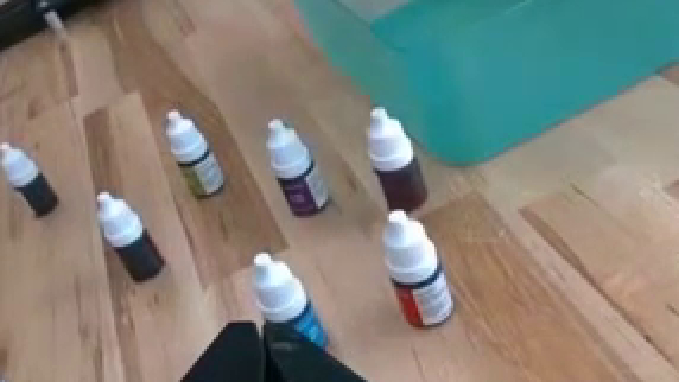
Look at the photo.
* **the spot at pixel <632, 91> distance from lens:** 37 cm
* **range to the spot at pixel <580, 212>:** 32 cm
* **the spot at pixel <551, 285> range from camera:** 30 cm
